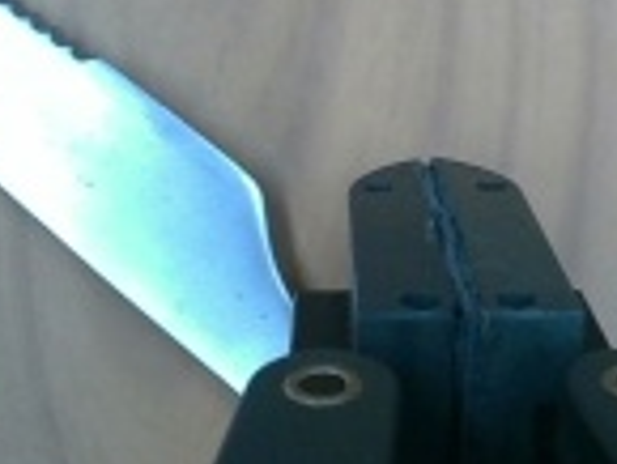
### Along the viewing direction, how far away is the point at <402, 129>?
about 115 mm

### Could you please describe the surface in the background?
It is a greyish-brown surface with faint streaks, rather like wood grain.

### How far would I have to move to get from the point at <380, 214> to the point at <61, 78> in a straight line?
about 48 mm

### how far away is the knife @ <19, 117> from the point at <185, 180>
about 22 mm

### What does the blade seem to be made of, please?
The blade seems to be made of shiny metal.

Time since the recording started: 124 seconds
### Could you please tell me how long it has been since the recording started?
It has been 124 seconds since the recording started.

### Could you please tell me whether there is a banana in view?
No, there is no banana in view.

